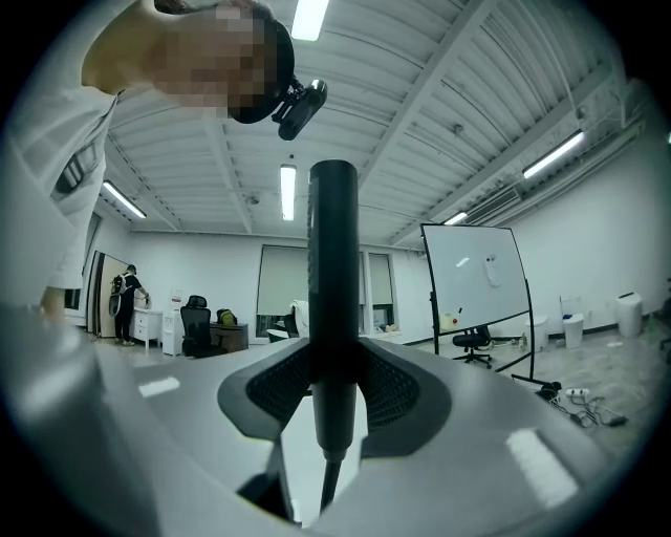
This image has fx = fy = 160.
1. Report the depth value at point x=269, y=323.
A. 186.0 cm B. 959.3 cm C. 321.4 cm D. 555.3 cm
C
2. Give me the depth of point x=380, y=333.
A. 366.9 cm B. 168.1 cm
A
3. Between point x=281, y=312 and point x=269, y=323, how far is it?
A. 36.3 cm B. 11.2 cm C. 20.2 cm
A
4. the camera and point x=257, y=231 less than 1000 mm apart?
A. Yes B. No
B
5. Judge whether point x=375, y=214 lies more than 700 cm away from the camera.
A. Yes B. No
B
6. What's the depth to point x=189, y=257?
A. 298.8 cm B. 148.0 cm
A
